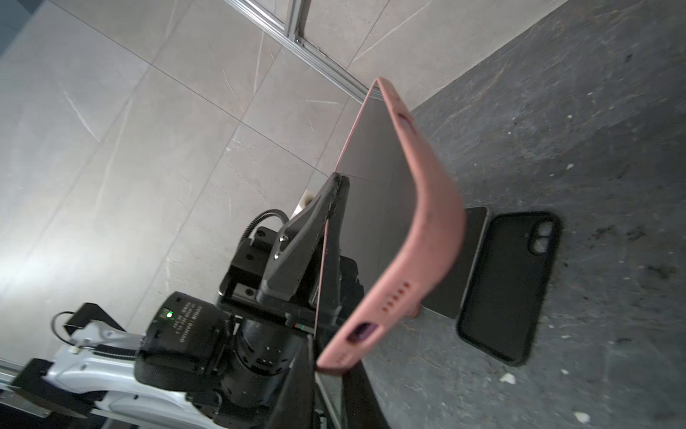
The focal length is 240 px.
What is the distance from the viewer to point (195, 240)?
657 millimetres

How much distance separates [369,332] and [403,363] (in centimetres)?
33.8

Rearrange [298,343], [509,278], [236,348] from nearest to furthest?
[298,343]
[236,348]
[509,278]

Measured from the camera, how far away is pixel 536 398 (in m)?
0.20

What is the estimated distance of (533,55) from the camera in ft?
1.26

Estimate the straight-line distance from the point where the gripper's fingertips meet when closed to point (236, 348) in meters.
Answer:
0.13

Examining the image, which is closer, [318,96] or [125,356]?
[125,356]

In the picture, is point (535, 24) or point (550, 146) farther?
point (535, 24)

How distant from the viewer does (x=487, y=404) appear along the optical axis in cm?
23.0

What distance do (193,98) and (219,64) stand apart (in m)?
0.12

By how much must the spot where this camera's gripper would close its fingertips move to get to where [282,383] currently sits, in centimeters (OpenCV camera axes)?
(-3.6, 7.8, 10.1)

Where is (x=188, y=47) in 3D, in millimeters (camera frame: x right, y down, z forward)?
(-387, -436, 665)

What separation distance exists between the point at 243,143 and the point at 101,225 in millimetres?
397

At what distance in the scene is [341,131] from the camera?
2.596ft

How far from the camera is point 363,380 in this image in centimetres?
7.0

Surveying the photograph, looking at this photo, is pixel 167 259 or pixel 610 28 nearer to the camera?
pixel 610 28

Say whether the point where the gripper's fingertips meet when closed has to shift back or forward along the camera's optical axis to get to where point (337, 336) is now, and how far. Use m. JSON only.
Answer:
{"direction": "back", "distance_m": 0.025}

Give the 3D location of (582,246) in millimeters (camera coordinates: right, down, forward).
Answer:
(234, 27, 221)

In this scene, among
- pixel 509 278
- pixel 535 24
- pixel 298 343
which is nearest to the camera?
pixel 298 343

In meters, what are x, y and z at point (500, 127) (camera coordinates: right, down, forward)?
(0.272, -0.130, 0.378)

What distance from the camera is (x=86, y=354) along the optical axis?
0.890ft

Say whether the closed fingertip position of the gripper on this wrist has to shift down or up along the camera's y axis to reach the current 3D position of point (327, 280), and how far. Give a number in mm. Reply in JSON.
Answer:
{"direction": "up", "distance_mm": 22}

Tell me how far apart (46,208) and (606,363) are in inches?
37.87

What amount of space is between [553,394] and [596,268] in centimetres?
10.4

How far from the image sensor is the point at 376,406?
0.202 ft

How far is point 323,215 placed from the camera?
0.489ft

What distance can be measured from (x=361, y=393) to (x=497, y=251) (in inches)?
11.58
